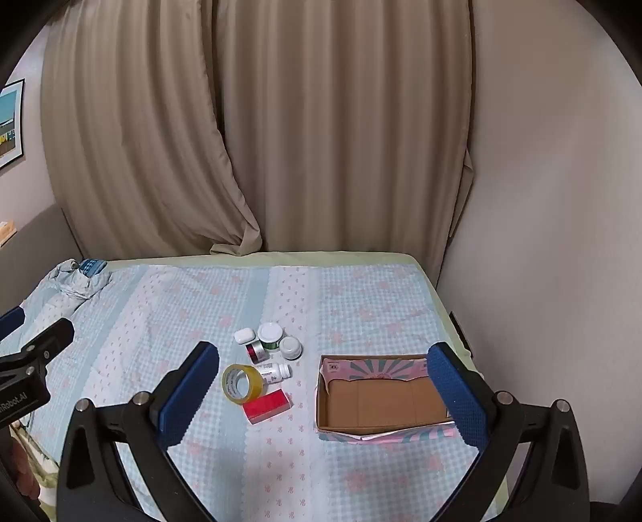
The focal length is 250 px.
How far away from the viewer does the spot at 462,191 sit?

Around 0.785m.

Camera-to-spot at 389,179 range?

Around 0.898m.

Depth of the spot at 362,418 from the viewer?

Around 0.483m.

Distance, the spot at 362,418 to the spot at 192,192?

Around 0.985m.

